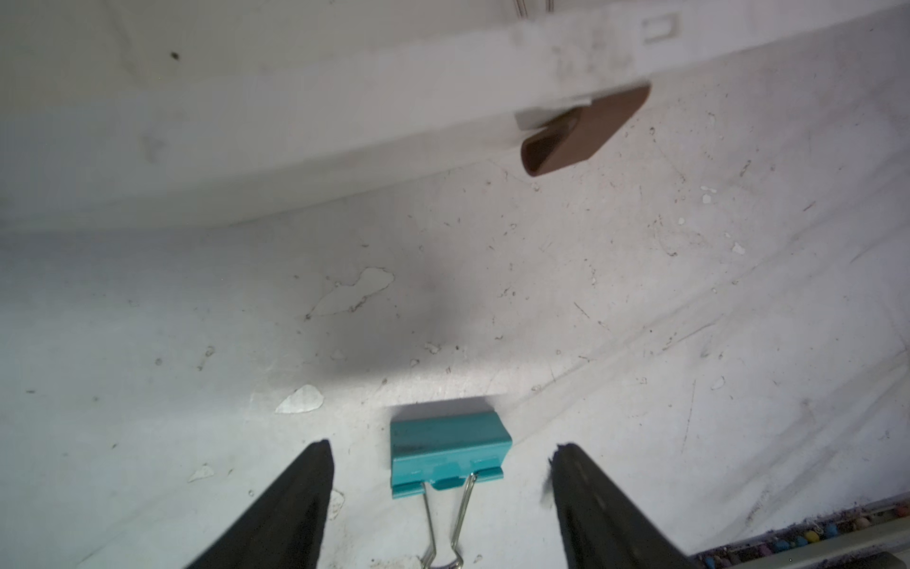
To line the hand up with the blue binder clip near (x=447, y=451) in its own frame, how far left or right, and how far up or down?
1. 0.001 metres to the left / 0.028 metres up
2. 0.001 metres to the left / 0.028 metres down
2

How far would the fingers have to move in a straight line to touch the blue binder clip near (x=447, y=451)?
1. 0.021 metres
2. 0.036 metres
2

